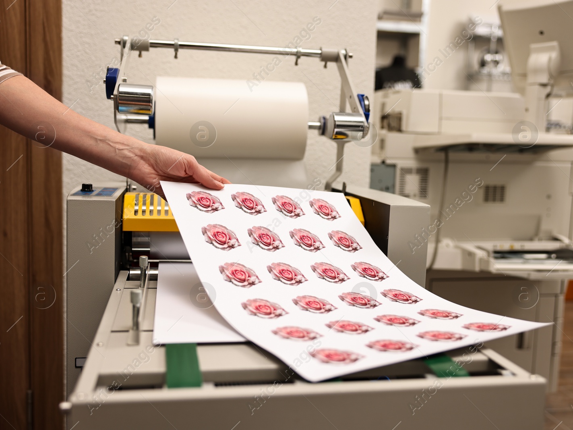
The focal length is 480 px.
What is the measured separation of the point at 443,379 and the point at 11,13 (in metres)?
1.33

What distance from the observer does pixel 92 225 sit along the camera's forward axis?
2.49 feet

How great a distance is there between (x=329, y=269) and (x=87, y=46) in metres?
0.96

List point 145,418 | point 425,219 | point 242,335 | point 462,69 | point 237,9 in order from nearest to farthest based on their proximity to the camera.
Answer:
point 145,418 < point 242,335 < point 425,219 < point 237,9 < point 462,69

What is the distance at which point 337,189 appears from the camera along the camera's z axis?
1166 mm

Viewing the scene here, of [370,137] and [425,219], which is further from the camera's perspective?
[370,137]

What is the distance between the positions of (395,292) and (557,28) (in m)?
1.51

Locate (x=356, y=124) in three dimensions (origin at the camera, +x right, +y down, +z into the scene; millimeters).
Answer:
(149, -193, 1015)

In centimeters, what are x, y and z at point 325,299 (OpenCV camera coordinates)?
(5, 12, 67)

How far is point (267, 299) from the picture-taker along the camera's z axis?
0.64 m

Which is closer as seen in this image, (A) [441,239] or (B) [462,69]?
(A) [441,239]

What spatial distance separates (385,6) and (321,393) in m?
3.43

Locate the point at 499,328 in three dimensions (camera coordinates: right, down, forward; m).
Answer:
(0.26, 0.14, 0.58)

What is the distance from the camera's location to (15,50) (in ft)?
4.01

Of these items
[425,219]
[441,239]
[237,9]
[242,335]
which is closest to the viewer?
[242,335]

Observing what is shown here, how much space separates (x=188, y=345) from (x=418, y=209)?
18.9 inches

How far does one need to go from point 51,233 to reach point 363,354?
3.57ft

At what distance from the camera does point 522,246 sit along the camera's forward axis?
1.75m

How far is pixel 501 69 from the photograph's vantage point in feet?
11.4

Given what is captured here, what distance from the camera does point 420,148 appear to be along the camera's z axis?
1803 mm

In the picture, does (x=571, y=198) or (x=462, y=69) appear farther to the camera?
(x=462, y=69)

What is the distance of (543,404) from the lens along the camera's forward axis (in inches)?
19.2

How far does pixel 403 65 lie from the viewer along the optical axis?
3.16 m
